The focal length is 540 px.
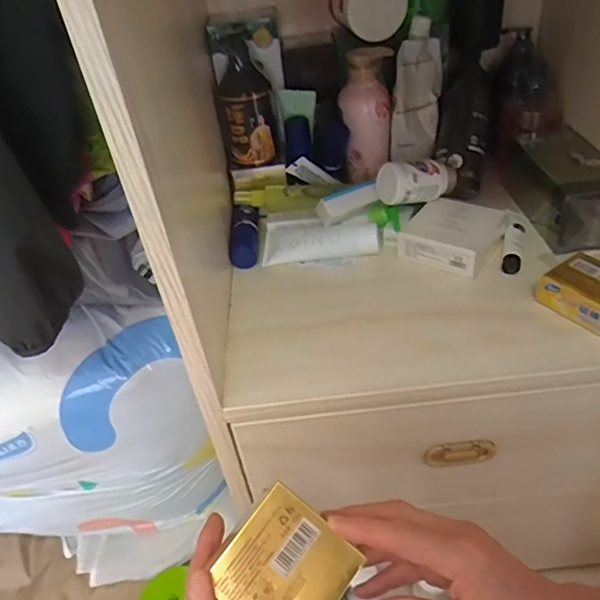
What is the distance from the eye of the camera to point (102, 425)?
66.8cm

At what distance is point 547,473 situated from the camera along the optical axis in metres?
0.62

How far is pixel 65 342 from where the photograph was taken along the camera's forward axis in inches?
26.24

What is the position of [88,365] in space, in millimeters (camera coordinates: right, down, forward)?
(-253, 79, 650)

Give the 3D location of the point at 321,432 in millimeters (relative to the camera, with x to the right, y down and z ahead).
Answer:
(22, 133, 544)

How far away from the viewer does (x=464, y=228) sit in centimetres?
64.3

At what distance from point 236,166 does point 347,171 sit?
0.513 feet

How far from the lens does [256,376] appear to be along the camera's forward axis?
1.782ft

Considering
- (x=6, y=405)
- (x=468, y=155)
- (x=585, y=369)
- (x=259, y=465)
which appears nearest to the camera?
(x=585, y=369)

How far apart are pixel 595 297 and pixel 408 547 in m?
0.33

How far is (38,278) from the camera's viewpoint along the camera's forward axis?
1.218ft

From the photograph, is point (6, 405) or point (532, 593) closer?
point (532, 593)

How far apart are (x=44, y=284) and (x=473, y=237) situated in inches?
18.32

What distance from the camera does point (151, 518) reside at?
30.83 inches

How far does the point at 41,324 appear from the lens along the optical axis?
14.83 inches

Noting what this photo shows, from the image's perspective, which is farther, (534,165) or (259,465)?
(534,165)

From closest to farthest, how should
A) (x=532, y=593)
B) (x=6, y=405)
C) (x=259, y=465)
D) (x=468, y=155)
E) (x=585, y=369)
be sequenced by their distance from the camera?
(x=532, y=593)
(x=585, y=369)
(x=259, y=465)
(x=6, y=405)
(x=468, y=155)

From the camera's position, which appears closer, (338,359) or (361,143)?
(338,359)

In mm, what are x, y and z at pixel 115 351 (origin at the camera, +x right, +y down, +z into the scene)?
(-224, 62, 658)

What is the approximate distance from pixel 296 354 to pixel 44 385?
1.035 ft

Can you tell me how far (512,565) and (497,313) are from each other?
0.30 m

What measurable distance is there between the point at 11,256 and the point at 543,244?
56.3 centimetres

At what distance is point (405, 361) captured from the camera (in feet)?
1.73
